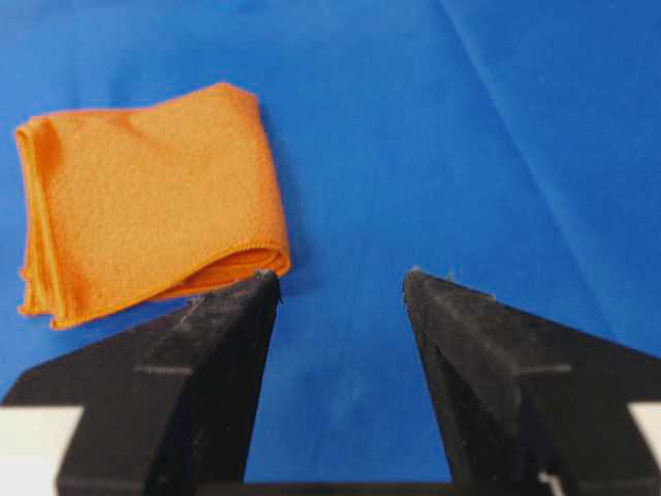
The estimated depth of the towel @ [145, 196] from the camera is 39.5 cm.
The estimated depth of the spot at pixel [394, 295] from the camera is 37.0 cm.
The estimated depth of the spot at pixel [87, 276] from the camera is 36.6 cm.
The estimated depth of the spot at pixel [559, 265] from the camera is 37.9 cm.
The estimated depth of the spot at pixel [402, 278] from the camera is 37.7 cm.
The estimated depth of the spot at pixel [102, 109] from the camera is 46.1 cm.
The z-distance from the camera to the spot at pixel [304, 371] is 34.5 cm.
